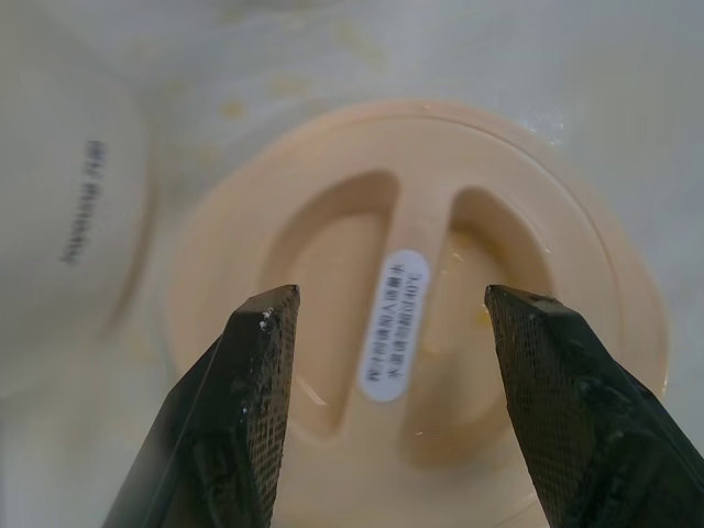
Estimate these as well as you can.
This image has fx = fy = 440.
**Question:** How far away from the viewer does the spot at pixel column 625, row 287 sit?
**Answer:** 11.3 centimetres.

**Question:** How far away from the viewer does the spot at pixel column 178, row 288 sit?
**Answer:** 13.1 centimetres.

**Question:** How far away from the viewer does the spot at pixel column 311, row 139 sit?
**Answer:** 12.8 centimetres.

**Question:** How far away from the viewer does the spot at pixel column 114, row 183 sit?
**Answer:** 13.6 centimetres.

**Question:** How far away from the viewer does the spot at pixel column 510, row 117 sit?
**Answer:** 13.9 centimetres.

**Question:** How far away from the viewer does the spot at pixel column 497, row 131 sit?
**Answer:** 12.3 centimetres.

